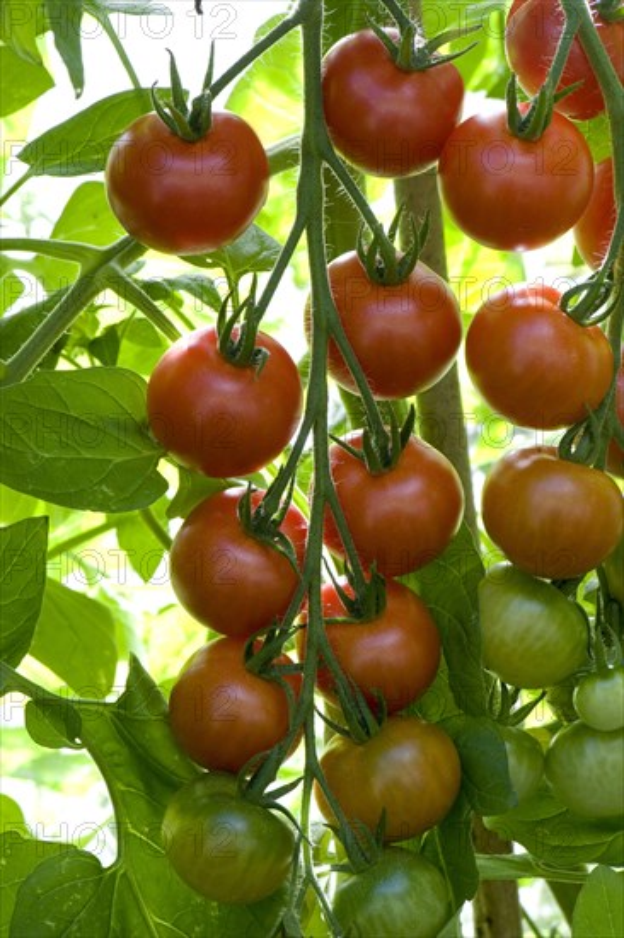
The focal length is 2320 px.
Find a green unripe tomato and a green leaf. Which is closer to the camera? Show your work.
Green unripe tomato: pixel (225, 841), depth ≈ 45.2 cm
Green leaf: pixel (86, 137), depth ≈ 53.4 cm
Compare the depths: 45.2 < 53.4
Closer: green unripe tomato
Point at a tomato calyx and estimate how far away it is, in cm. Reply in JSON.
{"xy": [179, 106], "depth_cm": 45.6}
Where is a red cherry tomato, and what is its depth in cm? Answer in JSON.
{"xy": [186, 183], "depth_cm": 46.2}
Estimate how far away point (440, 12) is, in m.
0.582
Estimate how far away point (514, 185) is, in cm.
46.9
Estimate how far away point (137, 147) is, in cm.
46.3
